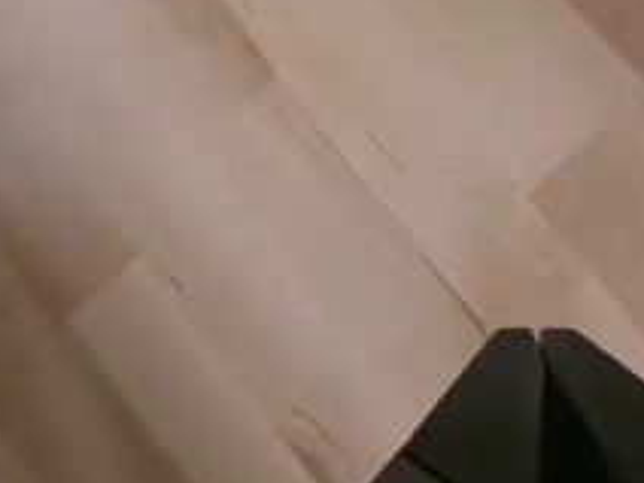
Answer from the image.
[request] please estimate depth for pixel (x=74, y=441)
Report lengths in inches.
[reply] 16.8 inches.
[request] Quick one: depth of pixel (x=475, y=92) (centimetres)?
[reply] 40.2 centimetres.
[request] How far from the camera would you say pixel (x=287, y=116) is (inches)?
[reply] 16.5 inches.
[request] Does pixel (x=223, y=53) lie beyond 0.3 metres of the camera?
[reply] Yes.
